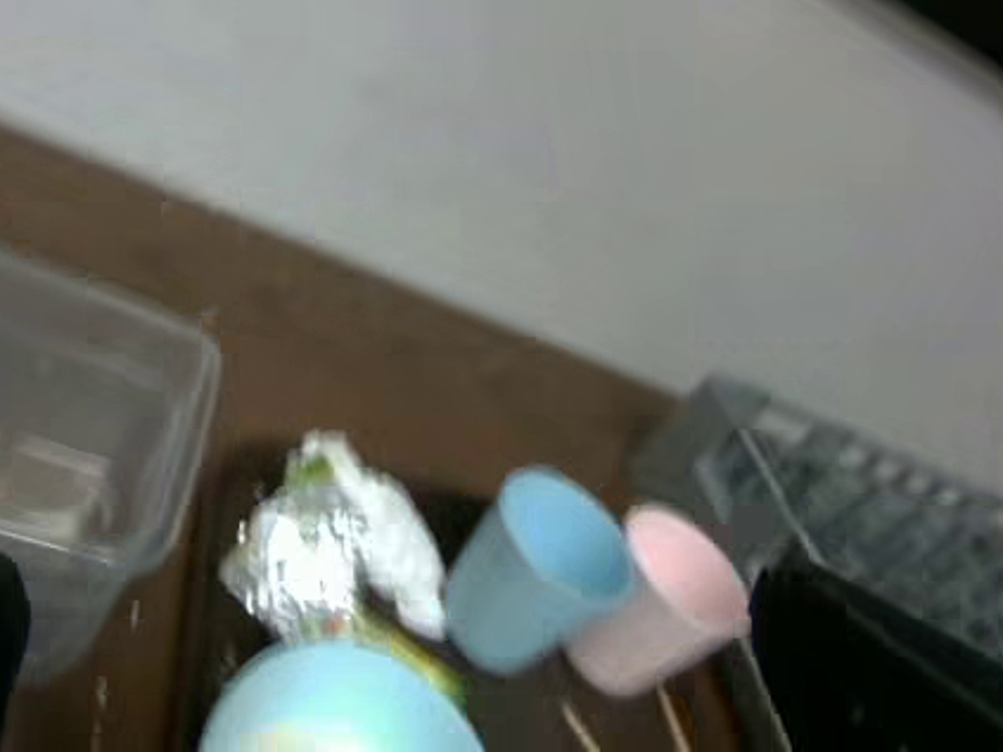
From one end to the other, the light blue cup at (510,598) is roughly 9.8 centimeters.
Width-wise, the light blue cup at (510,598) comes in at 6.9 centimeters.
